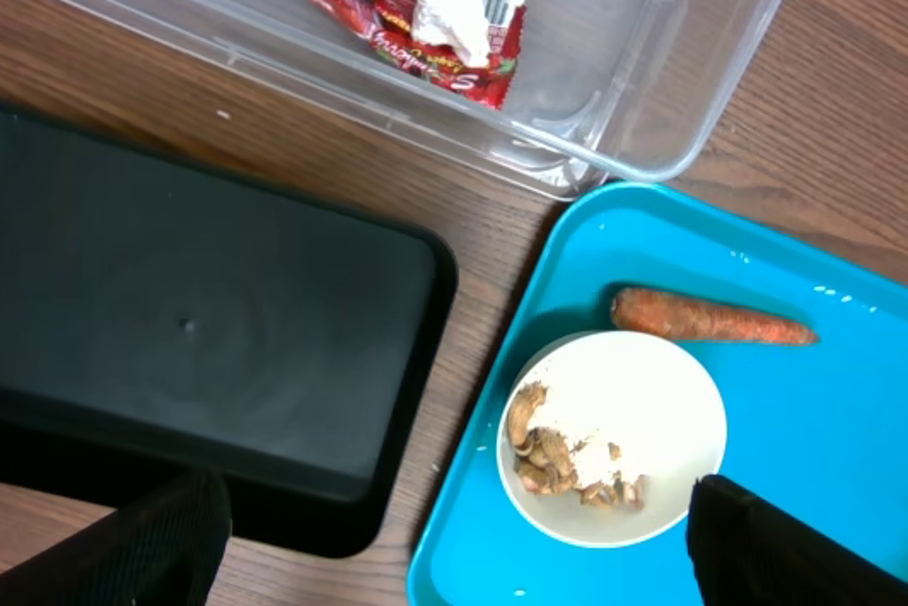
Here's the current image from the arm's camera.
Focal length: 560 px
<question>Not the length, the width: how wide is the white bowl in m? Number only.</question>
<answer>0.118</answer>
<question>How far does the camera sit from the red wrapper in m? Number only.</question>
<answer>0.247</answer>
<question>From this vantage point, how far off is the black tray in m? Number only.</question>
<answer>0.309</answer>
